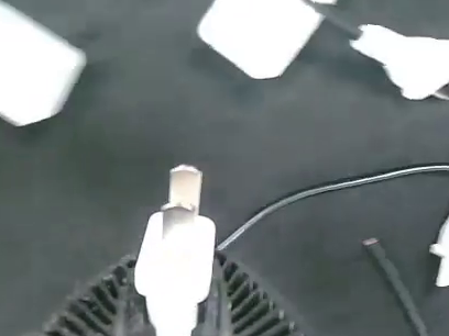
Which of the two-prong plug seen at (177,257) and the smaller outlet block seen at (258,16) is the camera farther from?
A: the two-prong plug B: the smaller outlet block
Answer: B
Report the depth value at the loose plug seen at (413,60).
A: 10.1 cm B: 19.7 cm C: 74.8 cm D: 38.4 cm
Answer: B
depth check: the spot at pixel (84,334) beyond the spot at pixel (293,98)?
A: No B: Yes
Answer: A
